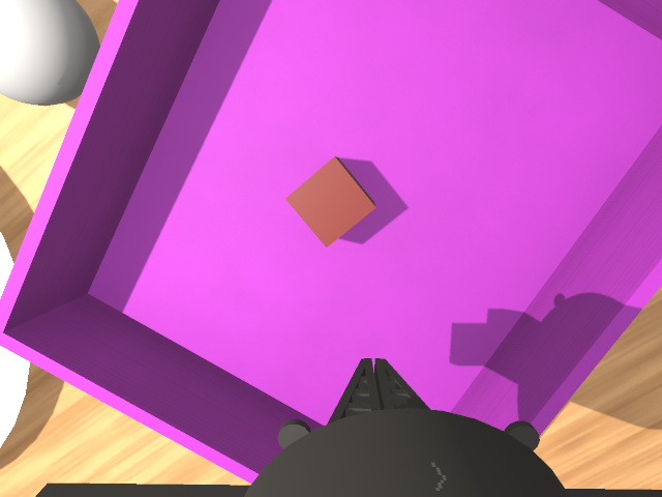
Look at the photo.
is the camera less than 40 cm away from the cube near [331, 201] yes
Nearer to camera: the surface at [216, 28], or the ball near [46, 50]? the ball near [46, 50]
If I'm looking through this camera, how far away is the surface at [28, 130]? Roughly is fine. 23 cm
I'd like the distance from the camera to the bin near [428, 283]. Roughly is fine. 22 cm
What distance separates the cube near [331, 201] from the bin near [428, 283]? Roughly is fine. 8 cm
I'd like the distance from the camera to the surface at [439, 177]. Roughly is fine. 21 cm
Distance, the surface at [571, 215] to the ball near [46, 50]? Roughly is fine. 26 cm
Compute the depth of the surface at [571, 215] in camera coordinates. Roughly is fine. 21 cm
